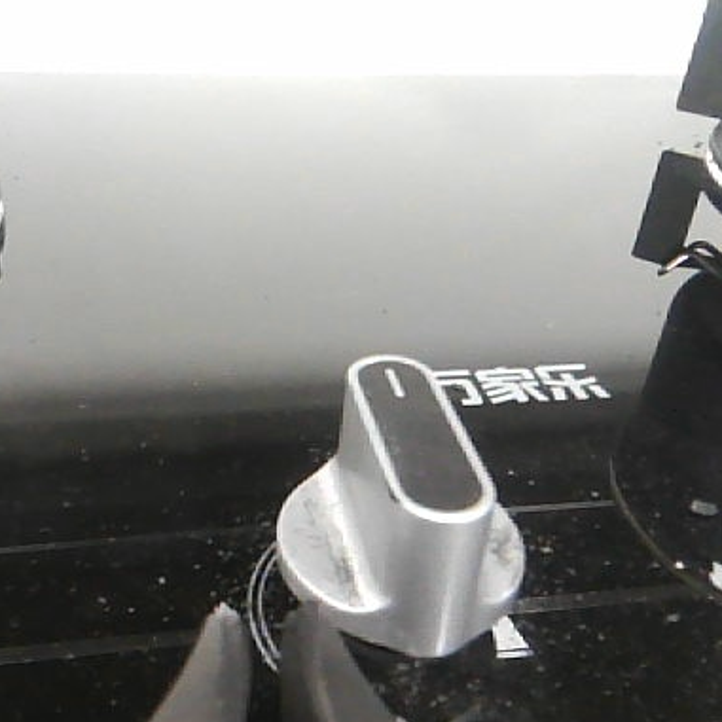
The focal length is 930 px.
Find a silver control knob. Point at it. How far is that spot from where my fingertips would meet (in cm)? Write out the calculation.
Where the fingertips would meet: at (264, 682), depth ≈ 11.6 cm
Silver control knob: at (395, 539), depth ≈ 13.8 cm
Forward = object depth - fingertip depth = 13.8 - 11.6 = 2.2 cm
Right of the fingertips ≈ 1.9 cm
Down from the fingertips ≈ -1.5 cm
Distance = sqrt(forward^2 + right^2 + down^2) = sqrt(2.2^2 + 1.9^2 + (-1.5)^2) = 3.3 cm
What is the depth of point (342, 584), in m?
0.149
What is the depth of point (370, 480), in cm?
14.4
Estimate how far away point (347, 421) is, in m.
0.156
